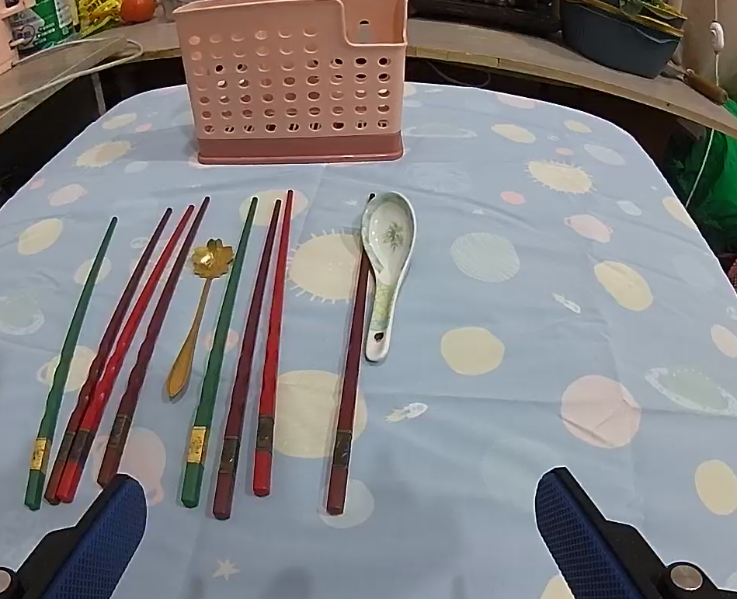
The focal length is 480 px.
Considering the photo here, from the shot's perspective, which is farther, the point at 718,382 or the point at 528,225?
the point at 528,225

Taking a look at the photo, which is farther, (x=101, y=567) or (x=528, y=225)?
(x=528, y=225)

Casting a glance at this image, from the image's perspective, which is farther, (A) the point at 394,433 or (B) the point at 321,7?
(B) the point at 321,7

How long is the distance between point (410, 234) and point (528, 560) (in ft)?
0.66

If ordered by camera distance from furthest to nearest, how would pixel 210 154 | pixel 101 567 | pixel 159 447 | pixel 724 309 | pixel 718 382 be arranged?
pixel 210 154
pixel 724 309
pixel 718 382
pixel 159 447
pixel 101 567

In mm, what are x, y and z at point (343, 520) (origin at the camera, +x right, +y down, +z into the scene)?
(-10, 94, 191)

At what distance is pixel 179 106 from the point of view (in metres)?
0.53

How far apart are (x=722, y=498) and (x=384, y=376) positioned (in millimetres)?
203

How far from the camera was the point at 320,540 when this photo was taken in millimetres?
184

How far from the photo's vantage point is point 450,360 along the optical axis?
25.6 cm

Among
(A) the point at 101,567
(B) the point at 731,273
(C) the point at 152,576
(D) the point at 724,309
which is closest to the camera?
(A) the point at 101,567

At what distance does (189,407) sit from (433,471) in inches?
4.95

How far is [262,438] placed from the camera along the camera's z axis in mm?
213

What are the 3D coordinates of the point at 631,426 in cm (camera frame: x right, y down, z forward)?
(14.3, 6.5, 22.5)

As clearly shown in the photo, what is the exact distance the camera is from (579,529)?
0.09 metres

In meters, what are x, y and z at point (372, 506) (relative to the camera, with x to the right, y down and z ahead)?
(0.002, 0.090, 0.196)

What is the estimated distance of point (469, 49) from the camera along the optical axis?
2.032 ft

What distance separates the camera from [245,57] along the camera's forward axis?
1.119ft

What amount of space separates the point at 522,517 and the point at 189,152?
0.41 m

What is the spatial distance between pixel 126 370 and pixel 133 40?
0.71m

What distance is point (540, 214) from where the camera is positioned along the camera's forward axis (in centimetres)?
35.7

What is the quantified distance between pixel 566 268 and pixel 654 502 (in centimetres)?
16.9

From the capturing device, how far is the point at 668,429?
223 millimetres
